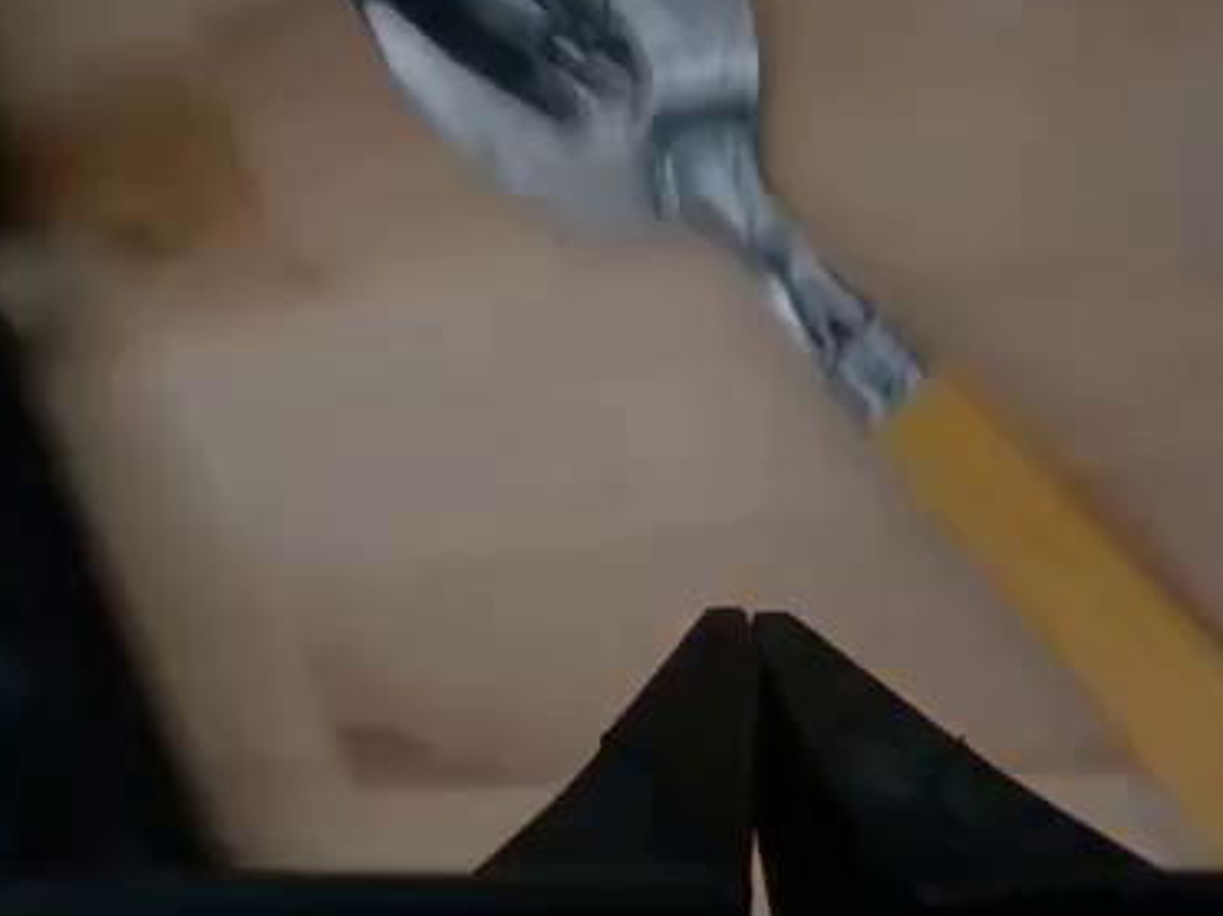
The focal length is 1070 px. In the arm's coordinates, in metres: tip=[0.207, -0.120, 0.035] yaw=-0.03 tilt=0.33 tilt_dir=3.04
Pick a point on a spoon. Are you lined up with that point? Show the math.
Spoon: at (753, 209)
Spot straight below the gripper: (846, 508)
Offset right in the image ≈ -0.013 m
Offset up in the image ≈ 0.043 m
Image right, in the arm's axes = (cos(yaw), sin(yaw)) = (cos(-0.03), sin(-0.03)) = (1.000, -0.030)
Image up, in the arm's axes = (-sin(yaw), cos(yaw)) = (0.030, 1.000)
Move = offset right × image right + offset up × image up = -0.013 × (1.000, -0.030) + 0.043 × (0.030, 1.000) = (-0.012, 0.043) m
Goal = tip + move = (0.207, -0.120) + (-0.012, 0.043) = (0.195, -0.077) m
Distance to move = √((-0.012)² + 0.043²) = 0.045 m
Lined up (within 0.02 m)? 0.045 ≥ 0.02, so no
